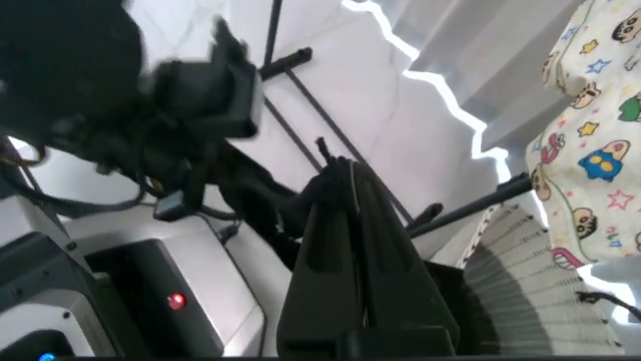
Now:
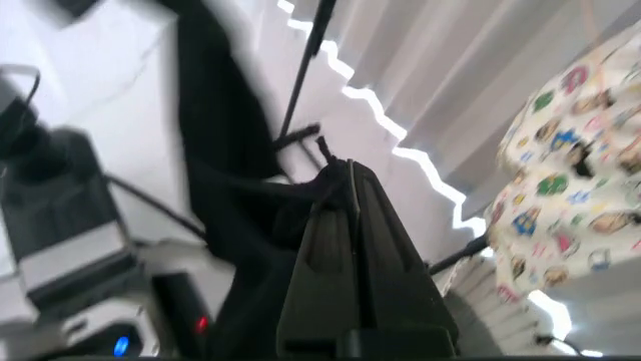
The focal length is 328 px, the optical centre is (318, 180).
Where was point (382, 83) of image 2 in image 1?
out of view
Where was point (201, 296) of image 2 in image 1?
[177, 266]
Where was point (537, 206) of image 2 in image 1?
[623, 138]
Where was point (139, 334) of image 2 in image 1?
[69, 343]
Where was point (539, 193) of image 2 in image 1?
[623, 118]
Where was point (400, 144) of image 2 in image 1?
[410, 68]
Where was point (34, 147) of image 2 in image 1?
out of view
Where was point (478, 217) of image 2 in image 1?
[500, 146]
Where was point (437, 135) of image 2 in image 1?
[457, 51]
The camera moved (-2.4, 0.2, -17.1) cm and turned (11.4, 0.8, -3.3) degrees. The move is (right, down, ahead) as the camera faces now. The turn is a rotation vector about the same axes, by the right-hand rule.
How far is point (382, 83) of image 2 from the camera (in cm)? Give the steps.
In image 1: out of view, so can't triangulate
Depth by eye ≈ 156.6 cm
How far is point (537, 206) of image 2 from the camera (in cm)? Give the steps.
In image 1: (623, 138)
Lens distortion: small
With the camera's turn undone = (623, 138) rotated by (-11.4, -0.8, 3.3) degrees = (615, 221)
Parallax in x = 615 − 537 = 78 px
Pixels from centre = 615 − 318 = 297 px
Depth = (focal length × move right − pixels from centre × move ahead) ÷ parallax = (328 × (-2.4) − 297 × (-17.1)) ÷ 78 = (-787.2 − (-5078.7)) ÷ 78 = 4291.5 ÷ 78 = 55.0 cm
